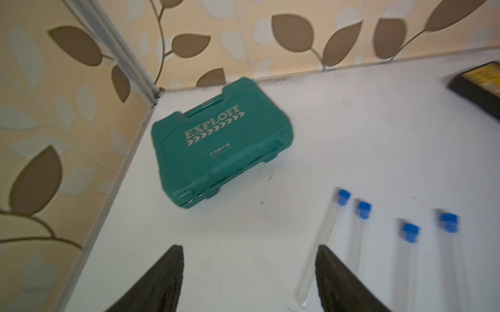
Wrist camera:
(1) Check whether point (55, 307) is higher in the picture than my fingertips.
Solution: no
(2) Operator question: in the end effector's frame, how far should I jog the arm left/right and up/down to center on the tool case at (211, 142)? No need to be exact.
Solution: 7 cm left, 3 cm down
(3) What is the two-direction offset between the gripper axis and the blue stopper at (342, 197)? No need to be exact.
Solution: 14 cm right, 8 cm down
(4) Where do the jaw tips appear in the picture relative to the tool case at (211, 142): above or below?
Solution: below
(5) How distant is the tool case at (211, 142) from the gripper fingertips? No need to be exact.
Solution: around 24 cm
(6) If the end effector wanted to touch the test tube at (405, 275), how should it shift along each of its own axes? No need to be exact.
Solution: 19 cm right, 13 cm down, 7 cm forward
